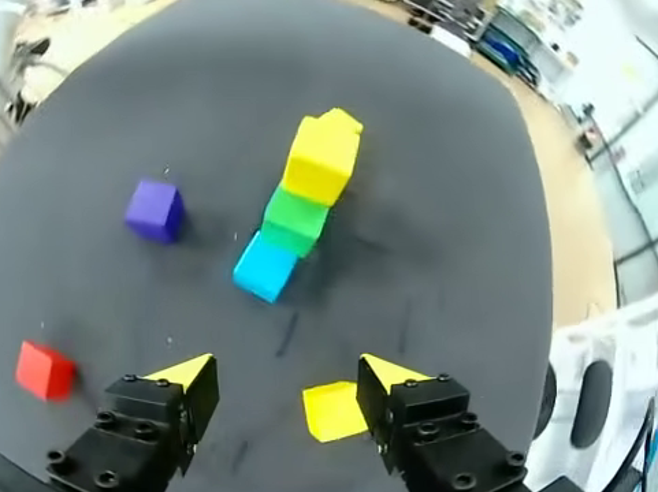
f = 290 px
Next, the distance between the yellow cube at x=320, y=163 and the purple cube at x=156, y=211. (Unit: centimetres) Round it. 11 centimetres
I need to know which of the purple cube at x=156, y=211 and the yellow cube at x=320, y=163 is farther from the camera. the purple cube
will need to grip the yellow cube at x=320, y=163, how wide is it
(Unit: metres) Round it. 0.03 metres
